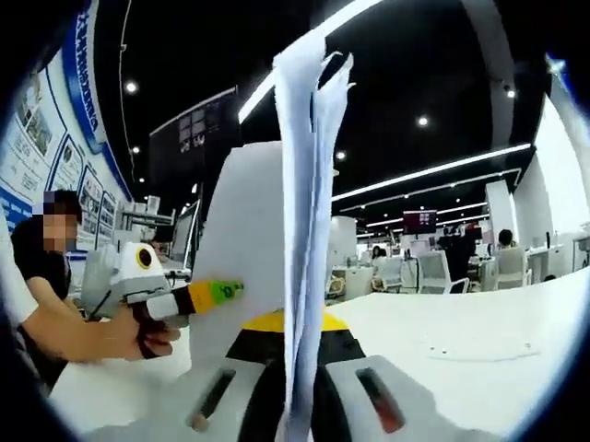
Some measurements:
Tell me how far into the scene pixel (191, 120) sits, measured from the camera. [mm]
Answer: 683 millimetres
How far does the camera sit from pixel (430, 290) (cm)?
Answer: 167.9 centimetres
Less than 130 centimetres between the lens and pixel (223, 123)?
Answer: yes
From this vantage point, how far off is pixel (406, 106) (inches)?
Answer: 83.1 inches
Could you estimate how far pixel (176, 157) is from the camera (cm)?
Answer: 73.3 centimetres
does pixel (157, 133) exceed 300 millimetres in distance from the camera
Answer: yes
